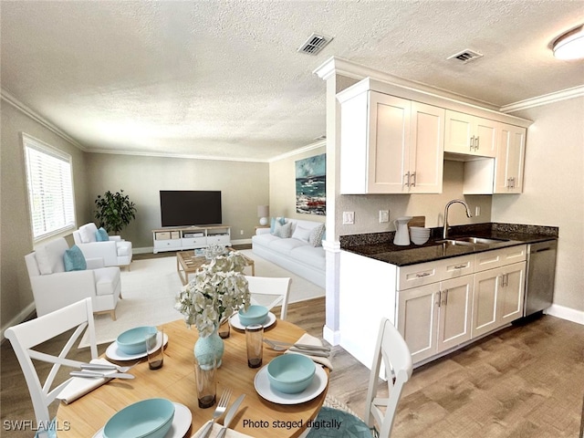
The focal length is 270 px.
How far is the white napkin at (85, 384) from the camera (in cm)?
95.8
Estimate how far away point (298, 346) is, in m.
1.208
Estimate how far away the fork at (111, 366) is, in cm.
106.1
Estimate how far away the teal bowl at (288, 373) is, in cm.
101.9
